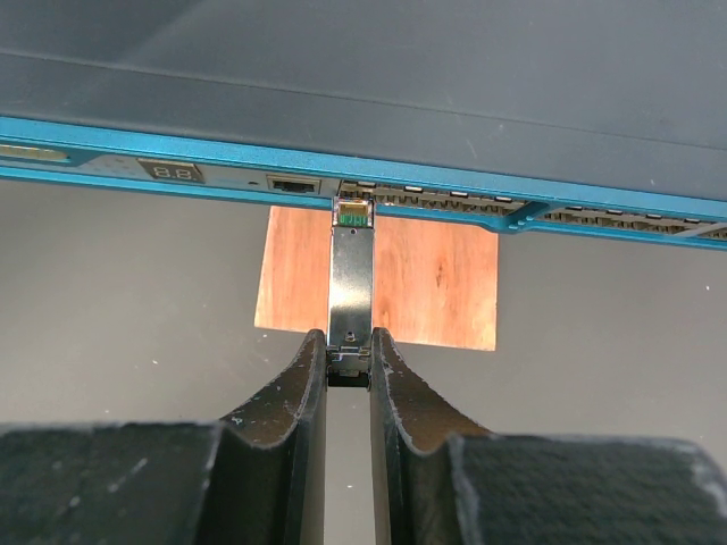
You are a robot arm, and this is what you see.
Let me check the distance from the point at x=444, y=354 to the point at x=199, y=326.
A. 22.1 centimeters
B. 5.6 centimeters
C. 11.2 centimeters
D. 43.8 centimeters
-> A. 22.1 centimeters
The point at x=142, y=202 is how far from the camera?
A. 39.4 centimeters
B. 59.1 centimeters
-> A. 39.4 centimeters
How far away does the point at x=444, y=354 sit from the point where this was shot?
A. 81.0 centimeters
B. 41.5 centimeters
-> B. 41.5 centimeters
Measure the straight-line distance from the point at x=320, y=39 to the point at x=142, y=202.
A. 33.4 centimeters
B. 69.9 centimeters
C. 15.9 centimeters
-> A. 33.4 centimeters
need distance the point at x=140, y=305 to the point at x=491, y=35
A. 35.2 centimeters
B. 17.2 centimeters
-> A. 35.2 centimeters
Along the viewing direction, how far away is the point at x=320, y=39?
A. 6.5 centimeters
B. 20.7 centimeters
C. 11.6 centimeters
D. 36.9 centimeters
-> C. 11.6 centimeters
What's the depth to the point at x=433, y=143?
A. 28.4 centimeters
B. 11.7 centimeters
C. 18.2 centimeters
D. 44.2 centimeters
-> B. 11.7 centimeters
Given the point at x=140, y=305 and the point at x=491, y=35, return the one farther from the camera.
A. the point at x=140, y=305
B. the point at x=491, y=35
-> A. the point at x=140, y=305
